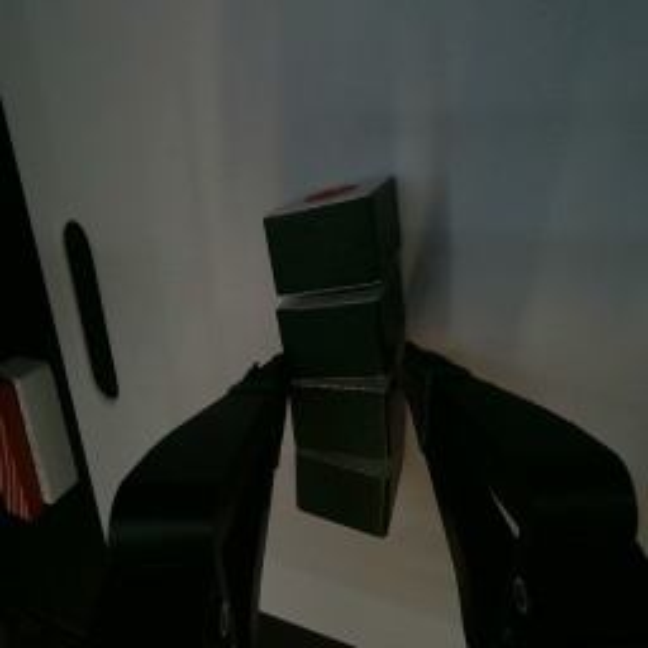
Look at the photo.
deeper of point (256, 127) and the dark green sushi roll @ (337, 355): point (256, 127)
closest between point (236, 29) and point (36, 441): point (236, 29)
measured distance the dark green sushi roll @ (337, 355) to point (256, 127): 7.3 cm
point (44, 244) distance from viewpoint: 20.6 cm
